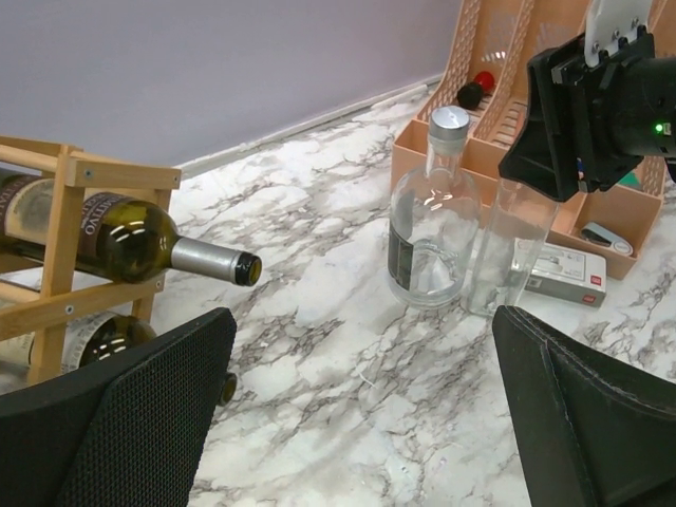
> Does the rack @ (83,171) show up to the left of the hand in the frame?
yep
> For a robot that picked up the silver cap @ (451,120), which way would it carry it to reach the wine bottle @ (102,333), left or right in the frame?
left
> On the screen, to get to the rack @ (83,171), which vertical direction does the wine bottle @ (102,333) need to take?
up
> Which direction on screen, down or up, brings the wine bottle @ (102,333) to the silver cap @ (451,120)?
up
